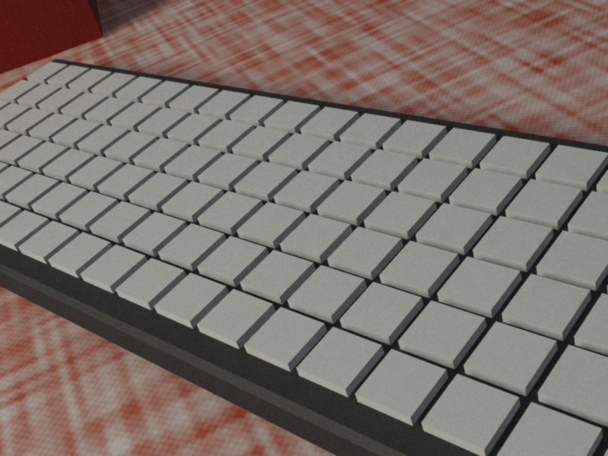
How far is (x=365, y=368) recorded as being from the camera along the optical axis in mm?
203

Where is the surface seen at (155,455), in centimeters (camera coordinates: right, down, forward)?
(-4.0, 6.2, 22.0)

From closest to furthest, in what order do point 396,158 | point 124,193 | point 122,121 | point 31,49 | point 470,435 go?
1. point 470,435
2. point 396,158
3. point 124,193
4. point 122,121
5. point 31,49

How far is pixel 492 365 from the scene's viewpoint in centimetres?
19.2

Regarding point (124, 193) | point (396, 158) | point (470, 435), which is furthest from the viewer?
point (124, 193)

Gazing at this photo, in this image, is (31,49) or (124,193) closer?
(124,193)

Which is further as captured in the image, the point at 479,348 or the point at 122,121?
the point at 122,121

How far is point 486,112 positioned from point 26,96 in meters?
0.226

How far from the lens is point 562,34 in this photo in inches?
13.62

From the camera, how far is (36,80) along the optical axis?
1.374 ft

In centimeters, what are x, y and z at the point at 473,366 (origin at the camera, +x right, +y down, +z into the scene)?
(4.0, 3.3, 19.3)

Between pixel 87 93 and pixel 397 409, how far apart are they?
254 millimetres

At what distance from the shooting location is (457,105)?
323 mm

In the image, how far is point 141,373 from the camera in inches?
9.72

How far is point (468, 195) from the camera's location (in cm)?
24.6

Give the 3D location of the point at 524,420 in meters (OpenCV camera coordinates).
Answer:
(0.048, 0.042, 0.178)

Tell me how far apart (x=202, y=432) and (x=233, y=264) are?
0.053 m

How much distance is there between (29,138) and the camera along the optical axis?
14.23 inches

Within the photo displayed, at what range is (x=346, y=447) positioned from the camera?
19.5 centimetres

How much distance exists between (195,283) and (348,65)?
0.545 feet

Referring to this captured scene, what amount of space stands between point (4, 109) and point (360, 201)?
0.219m

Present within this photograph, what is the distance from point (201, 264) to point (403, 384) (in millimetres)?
85

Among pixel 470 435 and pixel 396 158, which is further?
pixel 396 158
